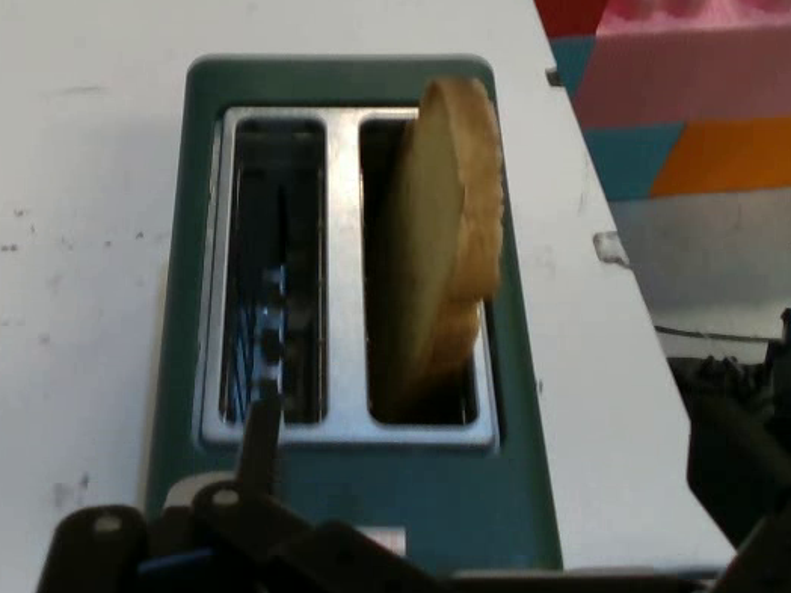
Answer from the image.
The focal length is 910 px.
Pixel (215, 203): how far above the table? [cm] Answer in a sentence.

It's 15.4cm up.

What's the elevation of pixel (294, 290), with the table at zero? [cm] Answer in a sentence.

Its height is 7.2cm.

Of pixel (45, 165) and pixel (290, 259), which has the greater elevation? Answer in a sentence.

Pixel (290, 259) is higher.

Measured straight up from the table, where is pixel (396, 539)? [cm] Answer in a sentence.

Its height is 15.9cm.

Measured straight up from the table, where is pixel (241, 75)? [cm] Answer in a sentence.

Its height is 16.0cm.

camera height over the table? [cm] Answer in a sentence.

The camera is at 42.7cm.

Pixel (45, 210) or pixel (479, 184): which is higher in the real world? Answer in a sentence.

Pixel (479, 184) is higher.

